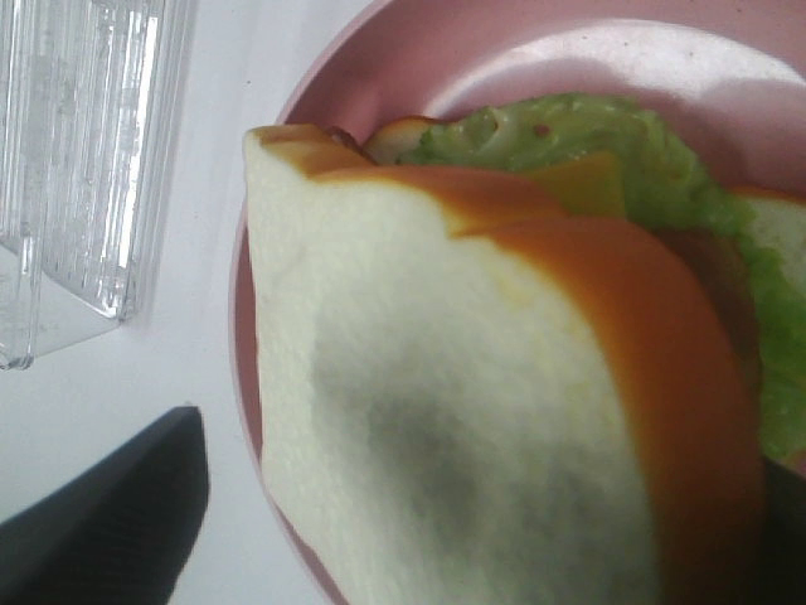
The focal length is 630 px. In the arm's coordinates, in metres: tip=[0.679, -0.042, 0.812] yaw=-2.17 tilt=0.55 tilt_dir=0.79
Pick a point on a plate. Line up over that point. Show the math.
Plate: pixel (718, 66)
Spot straight below the gripper: (524, 336)
Gap right in the picture ~ 0.039 m
Gap up in the picture ~ 0.071 m
Picture right, in the arm's axes = (cos(yaw), sin(yaw)) = (cos(-2.17), sin(-2.17)) = (-0.564, -0.826)
Picture up, in the arm's axes = (-sin(yaw), cos(yaw)) = (0.826, -0.564)
Move = gap right * picture right + gap up * picture up = 0.039 * (-0.564, -0.826) + 0.071 * (0.826, -0.564) = (0.037, -0.072) m
Target = tip + move = (0.679, -0.042) + (0.037, -0.072) = (0.716, -0.114) m
Length of the move = sqrt(0.037**2 + (-0.072)**2) = 0.081 m
Lined up before the move (within 0.02 m)? 0.081 >= 0.02, so no
